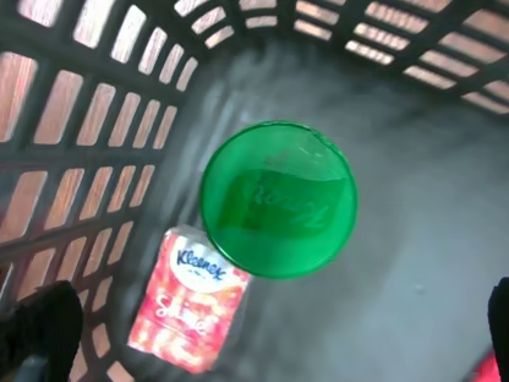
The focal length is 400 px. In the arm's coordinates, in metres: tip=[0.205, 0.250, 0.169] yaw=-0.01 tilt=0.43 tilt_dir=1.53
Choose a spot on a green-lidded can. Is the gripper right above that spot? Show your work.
Green-lidded can: at (279, 187)
Where the gripper would land: (283, 242)
Offset right in the picture ≈ -0.002 m
Offset up in the picture ≈ 0.022 m
Picture right, in the arm's axes = (cos(yaw), sin(yaw)) = (cos(-0.01), sin(-0.01)) = (1.000, -0.010)
Picture up, in the arm's axes = (-sin(yaw), cos(yaw)) = (0.010, 1.000)
Move = offset right × picture right + offset up × picture up = -0.002 × (1.000, -0.010) + 0.022 × (0.010, 1.000) = (-0.002, 0.022) m
Target = tip + move = (0.205, 0.250) + (-0.002, 0.022) = (0.203, 0.272) m
Length of the move = √((-0.002)² + 0.022²) = 0.022 m
Lined up (within 0.02 m)? 0.022 ≥ 0.02, so no
